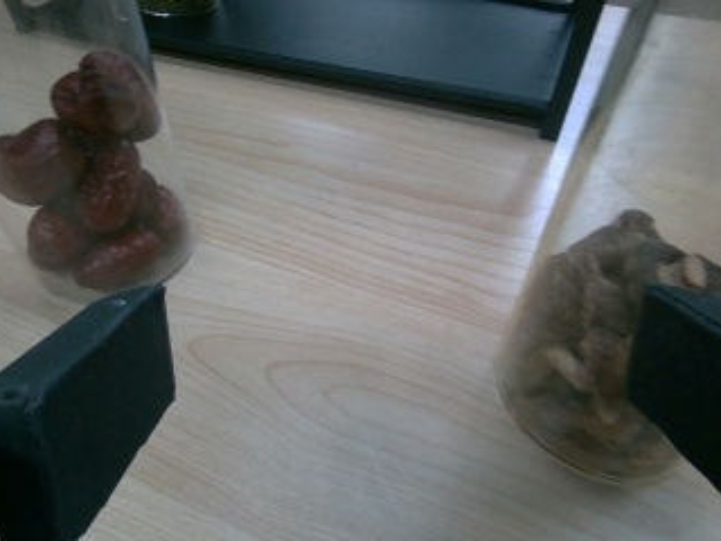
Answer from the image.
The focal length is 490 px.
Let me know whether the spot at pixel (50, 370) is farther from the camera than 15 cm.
no
